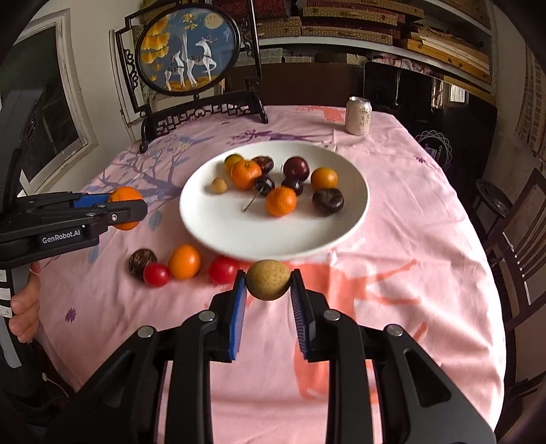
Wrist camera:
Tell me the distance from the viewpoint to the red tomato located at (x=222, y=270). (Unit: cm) Approximately 19.7 centimeters.
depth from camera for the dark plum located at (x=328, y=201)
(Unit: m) Approximately 0.248 meters.
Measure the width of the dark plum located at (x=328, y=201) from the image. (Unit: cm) Approximately 3.9 centimeters.
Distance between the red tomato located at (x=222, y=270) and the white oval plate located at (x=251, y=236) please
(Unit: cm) Approximately 6.3 centimeters.
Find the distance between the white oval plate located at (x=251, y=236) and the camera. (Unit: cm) Approximately 24.6 centimeters.
